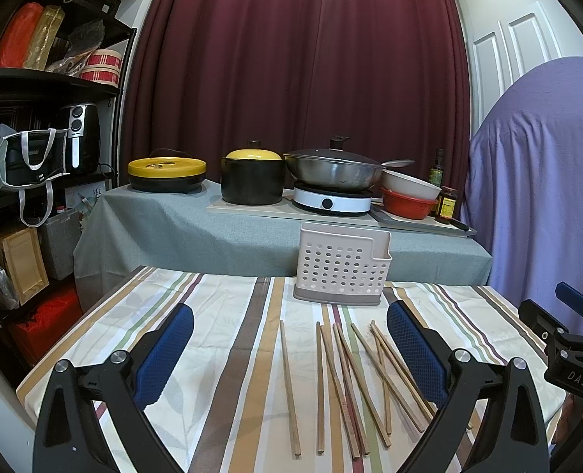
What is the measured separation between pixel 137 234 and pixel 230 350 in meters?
0.53

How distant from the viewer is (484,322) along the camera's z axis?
1.264ft

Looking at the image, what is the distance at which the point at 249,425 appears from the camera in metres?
0.20

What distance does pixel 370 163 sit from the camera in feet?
2.02

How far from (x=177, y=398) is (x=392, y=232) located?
0.65 m

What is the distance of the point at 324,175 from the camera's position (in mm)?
637

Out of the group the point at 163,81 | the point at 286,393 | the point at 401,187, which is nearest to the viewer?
the point at 286,393

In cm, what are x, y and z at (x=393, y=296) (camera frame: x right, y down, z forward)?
(23.4, 13.8, 50.2)

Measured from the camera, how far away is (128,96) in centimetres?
82.9

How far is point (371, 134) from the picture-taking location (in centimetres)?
100.6

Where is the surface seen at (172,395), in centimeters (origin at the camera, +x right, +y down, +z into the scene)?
(-14.6, 19.6, 21.8)

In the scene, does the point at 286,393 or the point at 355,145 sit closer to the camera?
the point at 286,393

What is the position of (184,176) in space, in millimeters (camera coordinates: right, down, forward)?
(-346, -196, 700)

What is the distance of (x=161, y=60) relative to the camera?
830 millimetres

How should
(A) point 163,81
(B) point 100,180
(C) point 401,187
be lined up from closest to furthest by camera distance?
(C) point 401,187 → (B) point 100,180 → (A) point 163,81

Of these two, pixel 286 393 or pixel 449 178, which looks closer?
pixel 286 393

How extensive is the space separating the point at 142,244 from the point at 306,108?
86.6 centimetres

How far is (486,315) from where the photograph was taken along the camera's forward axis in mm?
409

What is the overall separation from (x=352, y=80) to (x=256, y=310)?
3.401 feet

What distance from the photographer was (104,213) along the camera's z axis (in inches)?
23.74

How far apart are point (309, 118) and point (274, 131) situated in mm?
178

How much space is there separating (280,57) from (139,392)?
1229 mm

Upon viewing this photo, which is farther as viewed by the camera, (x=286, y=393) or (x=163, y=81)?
(x=163, y=81)
